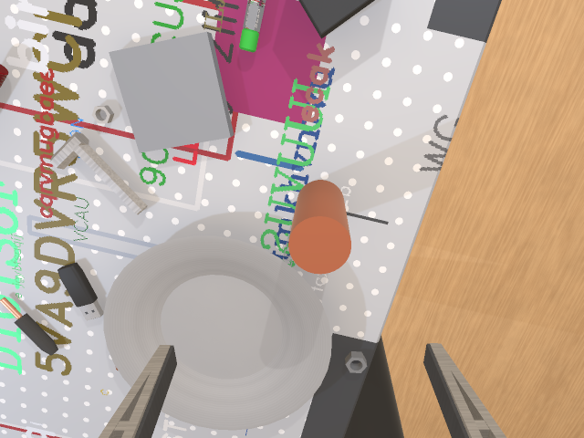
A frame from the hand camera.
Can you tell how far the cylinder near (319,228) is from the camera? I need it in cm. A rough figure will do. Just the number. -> 18
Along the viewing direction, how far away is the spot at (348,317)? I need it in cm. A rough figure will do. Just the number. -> 27
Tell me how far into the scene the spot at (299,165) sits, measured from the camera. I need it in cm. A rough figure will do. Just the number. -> 24
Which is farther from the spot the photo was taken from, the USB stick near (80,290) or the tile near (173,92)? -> USB stick
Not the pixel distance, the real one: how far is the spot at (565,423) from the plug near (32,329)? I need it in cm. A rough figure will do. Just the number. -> 133
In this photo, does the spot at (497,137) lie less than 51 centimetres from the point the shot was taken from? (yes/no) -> no
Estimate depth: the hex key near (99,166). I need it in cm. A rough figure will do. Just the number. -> 24
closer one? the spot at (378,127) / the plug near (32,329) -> spot at (378,127)
